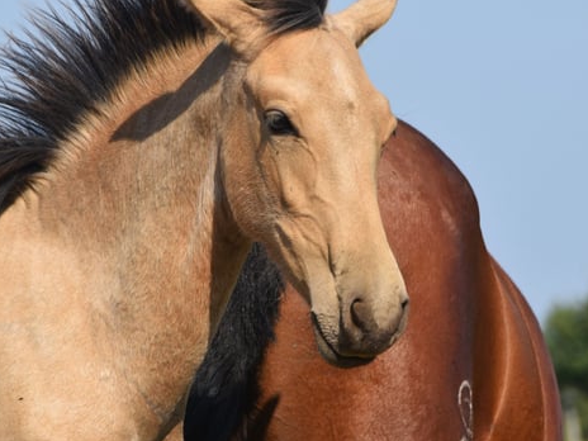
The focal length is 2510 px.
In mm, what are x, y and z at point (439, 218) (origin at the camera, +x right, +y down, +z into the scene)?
(573, -8, 9935)

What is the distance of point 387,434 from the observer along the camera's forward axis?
366 inches

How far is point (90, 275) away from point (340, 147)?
1.11m

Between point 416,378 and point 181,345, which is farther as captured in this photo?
point 416,378

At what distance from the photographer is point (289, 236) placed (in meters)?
7.50

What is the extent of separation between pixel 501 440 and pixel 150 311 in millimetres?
3153

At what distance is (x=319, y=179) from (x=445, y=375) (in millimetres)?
2407

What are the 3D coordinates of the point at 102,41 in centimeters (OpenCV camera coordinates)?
(-67, -63, 880)

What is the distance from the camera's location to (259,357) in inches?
372

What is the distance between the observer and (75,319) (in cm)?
781

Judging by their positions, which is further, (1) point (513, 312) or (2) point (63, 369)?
(1) point (513, 312)

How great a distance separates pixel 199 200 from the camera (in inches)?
315

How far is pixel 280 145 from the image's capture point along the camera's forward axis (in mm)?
7462

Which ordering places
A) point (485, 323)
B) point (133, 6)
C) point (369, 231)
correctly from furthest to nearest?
point (485, 323) > point (133, 6) > point (369, 231)

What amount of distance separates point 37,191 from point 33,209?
117 millimetres

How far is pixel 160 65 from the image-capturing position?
336 inches

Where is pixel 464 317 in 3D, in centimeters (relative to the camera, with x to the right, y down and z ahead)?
(67, 38, 993)

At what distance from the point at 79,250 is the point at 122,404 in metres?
0.62

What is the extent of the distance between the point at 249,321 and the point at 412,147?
4.42ft

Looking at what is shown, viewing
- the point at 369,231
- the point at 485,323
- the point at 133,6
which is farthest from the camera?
the point at 485,323

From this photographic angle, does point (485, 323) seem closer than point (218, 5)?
No

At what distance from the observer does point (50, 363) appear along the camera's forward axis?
758cm

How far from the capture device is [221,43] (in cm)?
826
